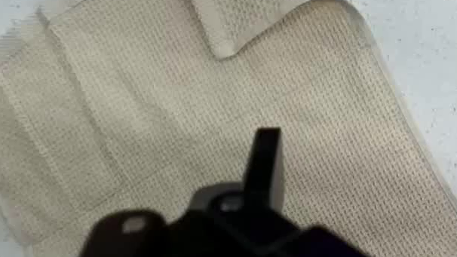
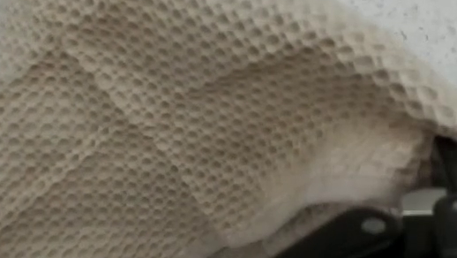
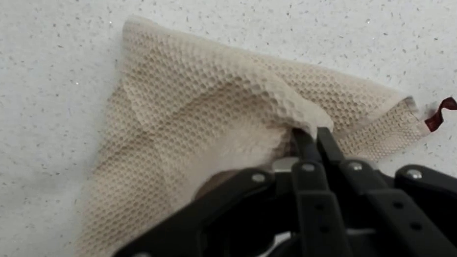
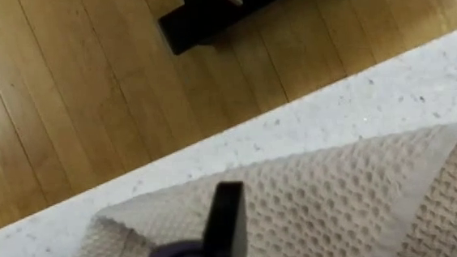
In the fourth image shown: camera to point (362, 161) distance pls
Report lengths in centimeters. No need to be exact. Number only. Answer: 20
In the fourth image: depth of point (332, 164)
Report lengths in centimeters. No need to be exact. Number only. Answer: 21
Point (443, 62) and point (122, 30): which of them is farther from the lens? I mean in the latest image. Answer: point (122, 30)
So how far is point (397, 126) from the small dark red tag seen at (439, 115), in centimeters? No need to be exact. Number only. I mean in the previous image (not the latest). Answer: 5
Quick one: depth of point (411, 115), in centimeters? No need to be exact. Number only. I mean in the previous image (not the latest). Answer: 29
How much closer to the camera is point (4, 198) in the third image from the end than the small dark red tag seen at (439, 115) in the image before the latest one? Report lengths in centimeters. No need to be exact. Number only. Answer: 4
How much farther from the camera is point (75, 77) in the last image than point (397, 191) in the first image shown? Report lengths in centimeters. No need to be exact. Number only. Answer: 78
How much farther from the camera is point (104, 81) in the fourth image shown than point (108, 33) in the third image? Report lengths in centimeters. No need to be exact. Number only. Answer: 91
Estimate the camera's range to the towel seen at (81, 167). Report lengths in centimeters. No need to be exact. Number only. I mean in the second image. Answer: 25
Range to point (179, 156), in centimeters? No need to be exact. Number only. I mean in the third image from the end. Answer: 24
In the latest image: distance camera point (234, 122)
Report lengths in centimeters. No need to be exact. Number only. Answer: 112
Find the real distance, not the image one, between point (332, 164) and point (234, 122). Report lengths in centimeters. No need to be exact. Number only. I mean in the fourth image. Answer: 91
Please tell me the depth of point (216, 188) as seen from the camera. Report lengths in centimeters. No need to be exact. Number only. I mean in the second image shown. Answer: 24
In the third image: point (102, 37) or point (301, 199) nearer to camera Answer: point (301, 199)
